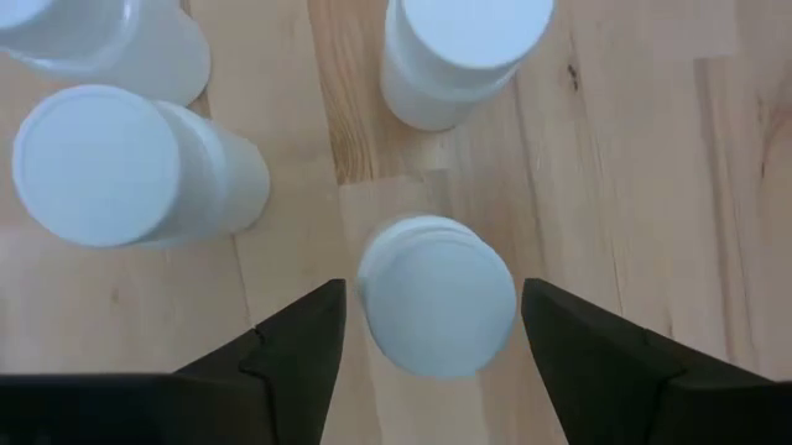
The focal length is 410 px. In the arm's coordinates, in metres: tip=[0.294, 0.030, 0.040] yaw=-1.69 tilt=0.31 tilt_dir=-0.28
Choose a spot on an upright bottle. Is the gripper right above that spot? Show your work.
Upright bottle: pixel (436, 294)
Where the gripper would land: (434, 295)
Offset right in the picture ~ -0.002 m
Offset up in the picture ~ 0.004 m
Picture right, in the arm's axes = (cos(yaw), sin(yaw)) = (cos(-1.69), sin(-1.69)) = (-0.119, -0.993)
Picture up, in the arm's axes = (-sin(yaw), cos(yaw)) = (0.993, -0.119)
Move = offset right * picture right + offset up * picture up = -0.002 * (-0.119, -0.993) + 0.004 * (0.993, -0.119) = (0.004, 0.002) m
New position = tip + move = (0.294, 0.030) + (0.004, 0.002) = (0.298, 0.032) m
Length of the move = sqrt(0.004**2 + 0.002**2) = 0.004 m
Lined up (within 0.02 m)? 0.004 < 0.02, so yes
